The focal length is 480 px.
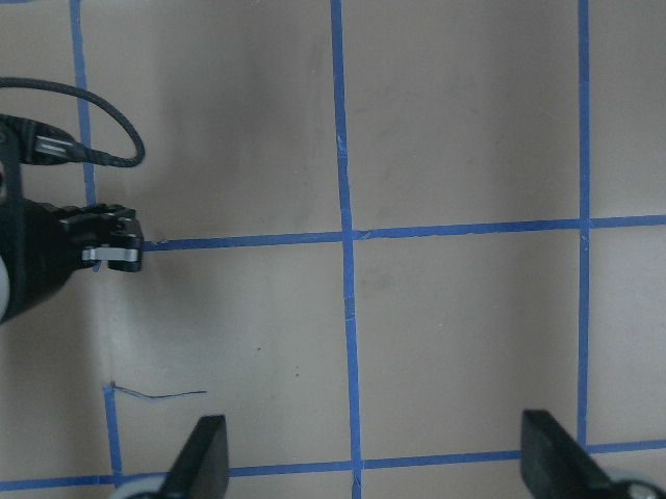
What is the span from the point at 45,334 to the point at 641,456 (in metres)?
0.63

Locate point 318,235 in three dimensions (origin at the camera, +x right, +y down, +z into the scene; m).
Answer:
(-0.016, -0.014, 0.477)

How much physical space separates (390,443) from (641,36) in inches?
18.71

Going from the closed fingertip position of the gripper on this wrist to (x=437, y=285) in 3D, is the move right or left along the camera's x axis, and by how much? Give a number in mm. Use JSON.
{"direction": "right", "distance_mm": 91}

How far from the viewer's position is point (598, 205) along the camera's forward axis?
0.48 meters

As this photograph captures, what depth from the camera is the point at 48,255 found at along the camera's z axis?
31.3 centimetres

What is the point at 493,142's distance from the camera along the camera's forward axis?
473 mm

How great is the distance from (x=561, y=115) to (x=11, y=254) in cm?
47.2

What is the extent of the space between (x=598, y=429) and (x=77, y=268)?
52.2 centimetres

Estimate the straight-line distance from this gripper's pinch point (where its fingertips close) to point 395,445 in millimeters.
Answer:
377

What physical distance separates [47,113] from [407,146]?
1.129ft

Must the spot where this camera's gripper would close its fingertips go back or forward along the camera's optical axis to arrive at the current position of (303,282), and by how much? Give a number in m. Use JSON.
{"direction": "forward", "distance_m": 0.322}

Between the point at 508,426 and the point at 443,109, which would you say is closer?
the point at 443,109

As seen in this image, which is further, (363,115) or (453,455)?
(453,455)

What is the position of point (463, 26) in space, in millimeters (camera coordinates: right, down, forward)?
(122, -213, 460)

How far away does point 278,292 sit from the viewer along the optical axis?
0.48 meters

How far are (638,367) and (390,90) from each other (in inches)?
15.07

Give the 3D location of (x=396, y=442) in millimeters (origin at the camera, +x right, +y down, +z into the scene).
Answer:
(64, 201, 503)

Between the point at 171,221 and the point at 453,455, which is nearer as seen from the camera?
the point at 171,221

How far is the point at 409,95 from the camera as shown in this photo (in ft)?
1.53

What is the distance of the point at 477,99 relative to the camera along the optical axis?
468mm

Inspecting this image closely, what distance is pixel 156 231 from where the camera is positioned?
47.2 cm

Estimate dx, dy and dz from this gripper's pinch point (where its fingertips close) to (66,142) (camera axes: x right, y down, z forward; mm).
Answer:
(-184, -126, 148)

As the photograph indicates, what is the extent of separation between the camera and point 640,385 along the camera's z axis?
50.5 cm

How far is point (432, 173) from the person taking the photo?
1.556ft
